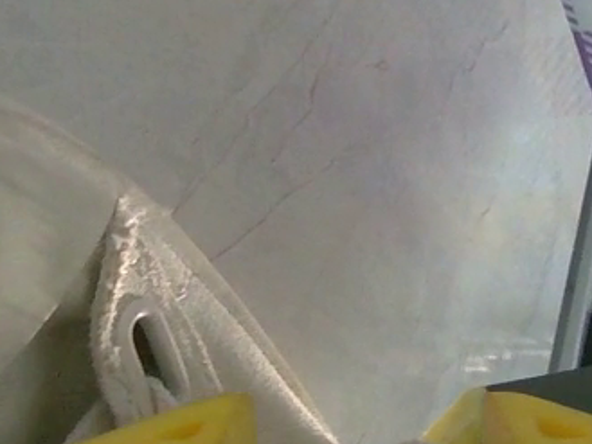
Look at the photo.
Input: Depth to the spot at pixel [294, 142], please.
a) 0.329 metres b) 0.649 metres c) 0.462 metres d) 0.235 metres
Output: d)
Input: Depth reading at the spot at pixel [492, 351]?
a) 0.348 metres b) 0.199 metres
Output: a)
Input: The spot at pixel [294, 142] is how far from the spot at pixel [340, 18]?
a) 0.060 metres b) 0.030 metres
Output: a)
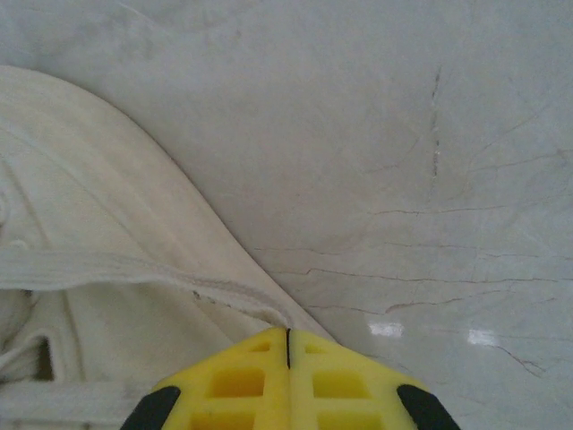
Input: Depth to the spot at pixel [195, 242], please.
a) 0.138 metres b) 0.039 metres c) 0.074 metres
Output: a)
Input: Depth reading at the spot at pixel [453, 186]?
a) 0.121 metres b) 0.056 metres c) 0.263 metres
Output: a)
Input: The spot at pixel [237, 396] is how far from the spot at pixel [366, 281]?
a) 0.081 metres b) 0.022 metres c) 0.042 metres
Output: a)
